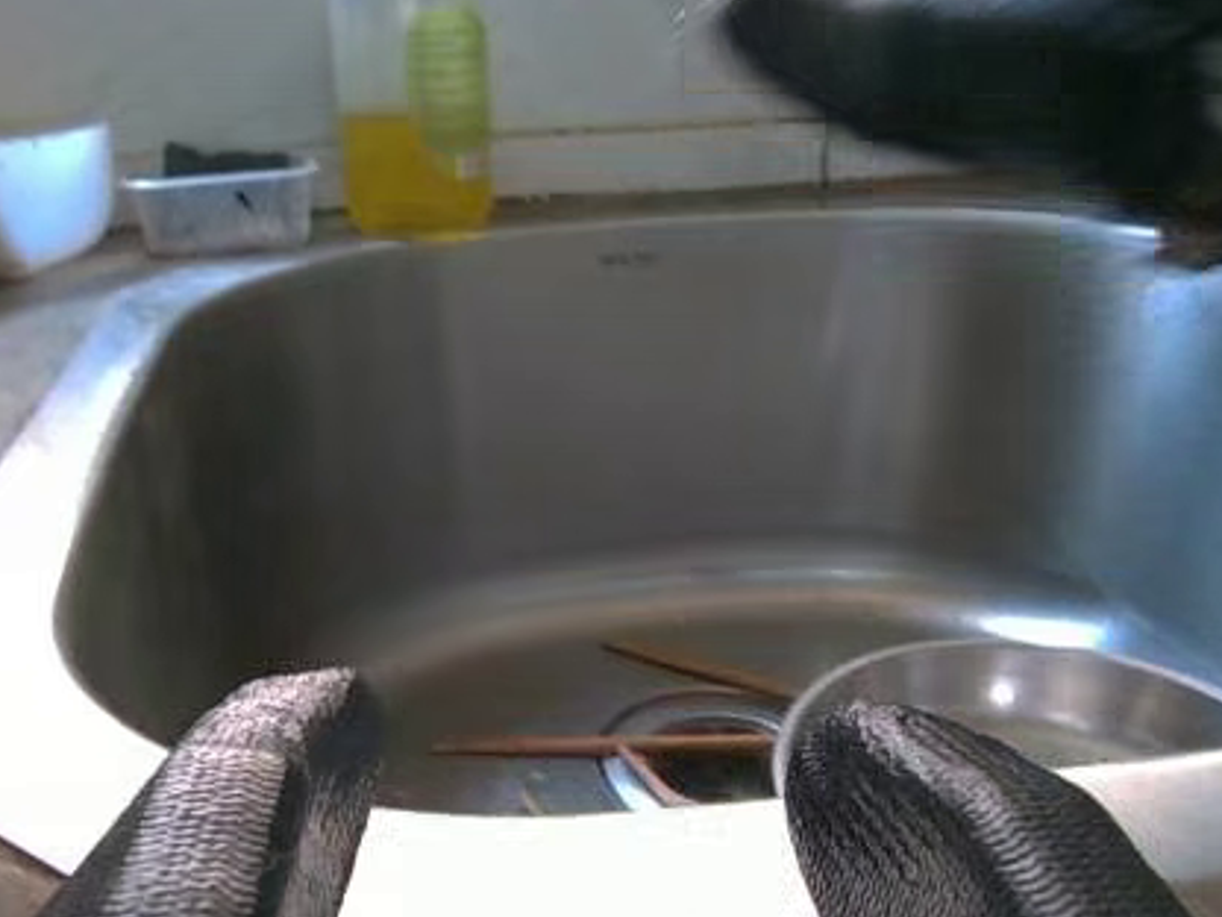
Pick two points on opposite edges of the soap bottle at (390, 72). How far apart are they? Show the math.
Real size ≈ 6.7 cm
Endpoints: (335, 76), (487, 67)
Size in pixels = √((487 - 335)² + (76 - 67)²) = 152 px
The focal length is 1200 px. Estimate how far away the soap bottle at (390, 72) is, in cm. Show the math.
Depth = focal length · real size / size in pixels = 1200 · 6.7 / 152 = 52.9 cm
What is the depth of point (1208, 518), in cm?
49.7
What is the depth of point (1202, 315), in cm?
48.7
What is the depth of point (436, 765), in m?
0.518
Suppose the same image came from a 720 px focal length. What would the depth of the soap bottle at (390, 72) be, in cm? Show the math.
Depth = focal length · real size / size in pixels = 720 · 6.7 / 152 = 31.7 cm
